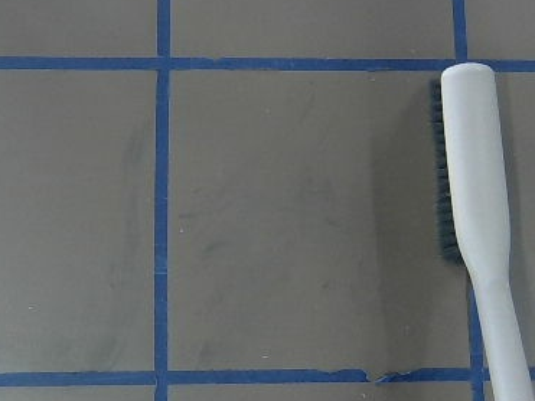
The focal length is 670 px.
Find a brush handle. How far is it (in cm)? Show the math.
Location: (467, 84)
Opposite edges: (462, 256), (510, 249)
Size in the image = √((510 − 462)² + (256 − 249)²) = 49 px
Actual size ≈ 3.3 cm
Distance from the camera = focal length × actual size / size in the image = 670 × 3.3 / 49 = 45.1 cm
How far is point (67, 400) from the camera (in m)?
0.492
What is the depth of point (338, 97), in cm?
52.4
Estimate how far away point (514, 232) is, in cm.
52.0
